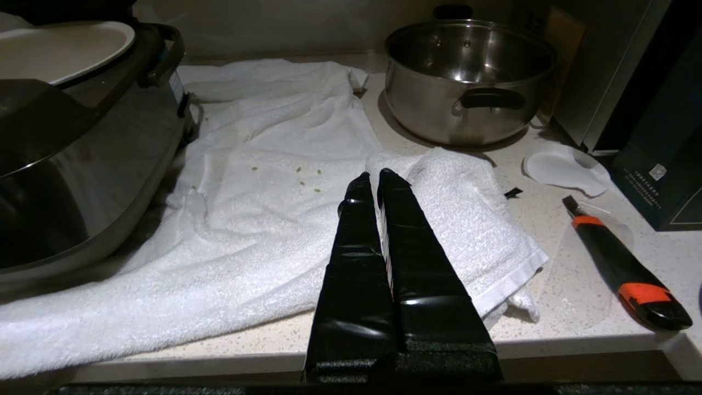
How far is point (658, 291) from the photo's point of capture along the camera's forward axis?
33.2cm

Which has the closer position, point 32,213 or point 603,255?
point 32,213

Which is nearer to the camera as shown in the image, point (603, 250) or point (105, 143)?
point (105, 143)

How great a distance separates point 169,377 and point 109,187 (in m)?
0.184

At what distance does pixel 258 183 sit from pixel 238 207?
0.048 metres

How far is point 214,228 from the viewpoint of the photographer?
1.348 feet

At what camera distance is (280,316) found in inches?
13.13

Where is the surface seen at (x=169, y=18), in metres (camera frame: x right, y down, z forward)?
(-0.359, -0.352, 0.690)

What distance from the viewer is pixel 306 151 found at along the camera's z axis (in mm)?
528

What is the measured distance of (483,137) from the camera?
0.509m

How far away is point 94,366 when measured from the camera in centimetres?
30.9

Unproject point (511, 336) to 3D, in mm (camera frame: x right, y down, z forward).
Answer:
(146, 127, 323)

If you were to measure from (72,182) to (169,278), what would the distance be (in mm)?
122

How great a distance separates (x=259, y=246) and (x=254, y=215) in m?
0.053

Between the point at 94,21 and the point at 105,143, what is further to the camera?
the point at 94,21

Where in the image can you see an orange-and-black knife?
(624, 266)

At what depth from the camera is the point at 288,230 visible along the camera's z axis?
40.5cm

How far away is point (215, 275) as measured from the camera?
1.182 ft
